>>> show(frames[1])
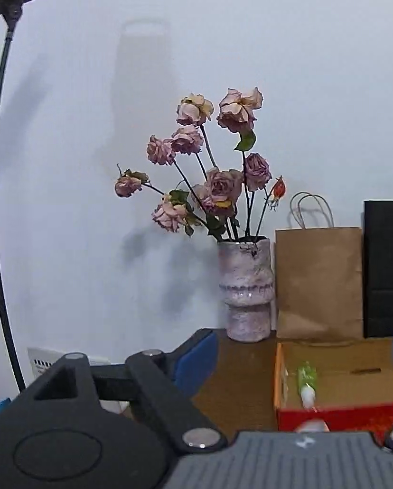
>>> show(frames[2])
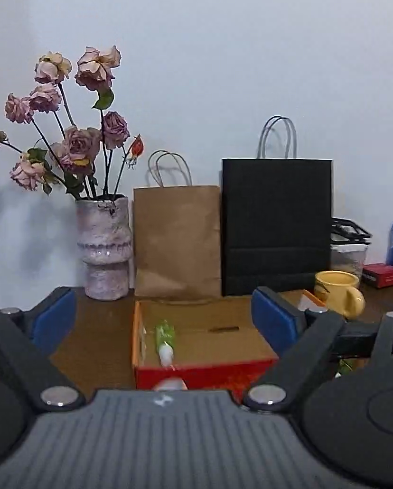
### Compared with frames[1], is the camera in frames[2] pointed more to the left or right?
Right

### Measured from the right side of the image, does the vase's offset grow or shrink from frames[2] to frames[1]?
Shrink

